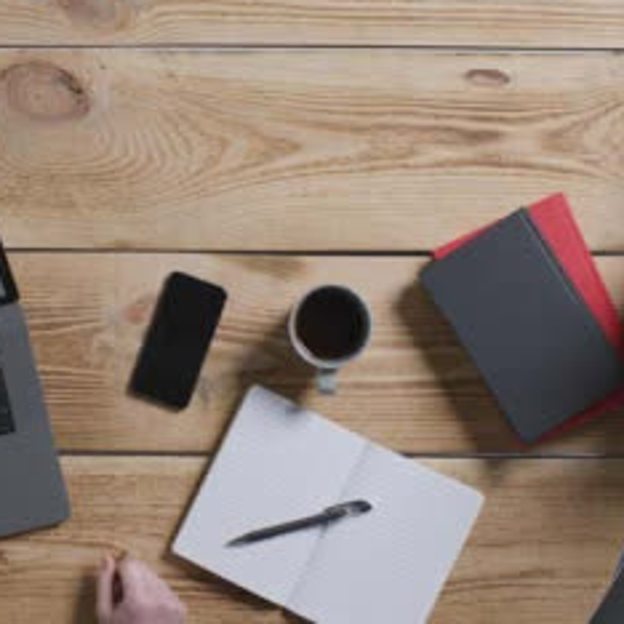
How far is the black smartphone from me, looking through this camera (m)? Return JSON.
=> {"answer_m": 1.79}
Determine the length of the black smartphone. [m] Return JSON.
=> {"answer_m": 0.14}
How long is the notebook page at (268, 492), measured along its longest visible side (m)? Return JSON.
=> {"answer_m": 0.21}
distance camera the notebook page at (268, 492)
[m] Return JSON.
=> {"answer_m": 1.78}
